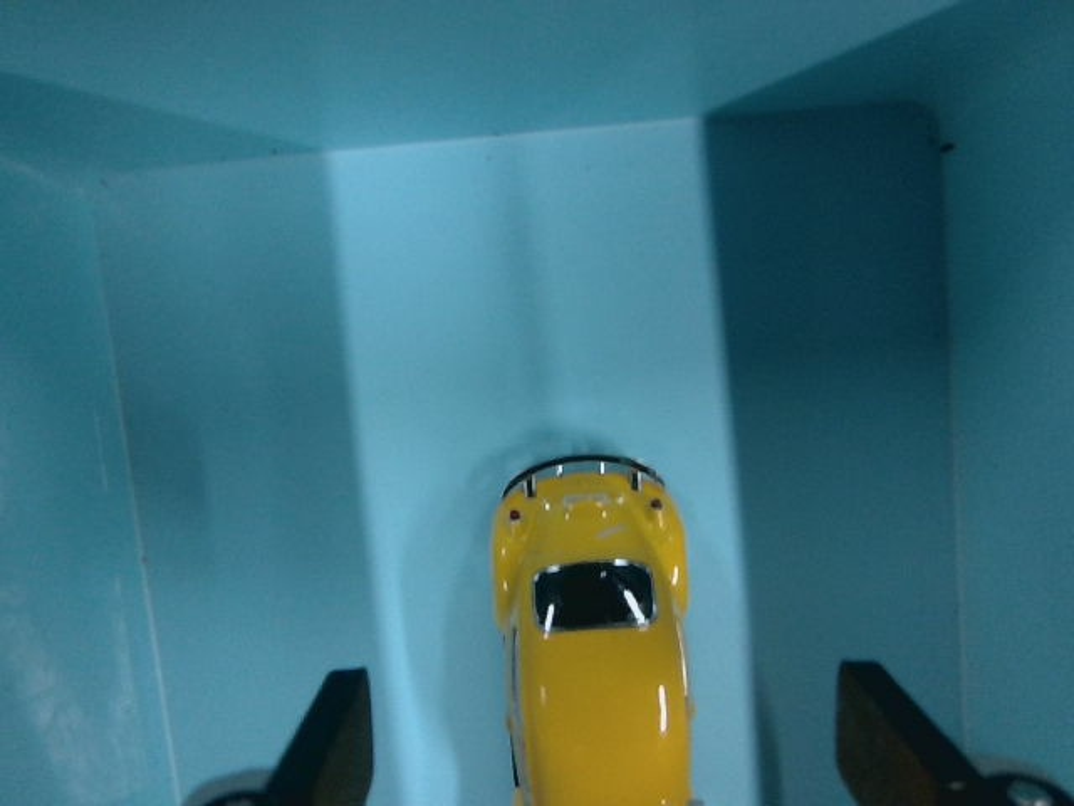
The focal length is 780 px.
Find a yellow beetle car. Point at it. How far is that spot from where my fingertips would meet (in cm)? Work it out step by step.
Where the fingertips would meet: at (597, 684), depth ~ 16.0 cm
Yellow beetle car: at (591, 583), depth ~ 17.1 cm
Forward = object depth - fingertip depth = 17.1 - 16.0 = 1.1 cm
Right of the fingertips ~ -0.1 cm
Down from the fingertips ~ -1.8 cm
Distance = sqrt(forward**2 + right**2 + down**2) = sqrt(1.1**2 + (-0.1)**2 + (-1.8)**2) = 2.1 cm
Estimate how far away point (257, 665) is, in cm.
21.2
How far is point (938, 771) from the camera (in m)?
0.109
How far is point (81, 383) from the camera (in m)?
0.192
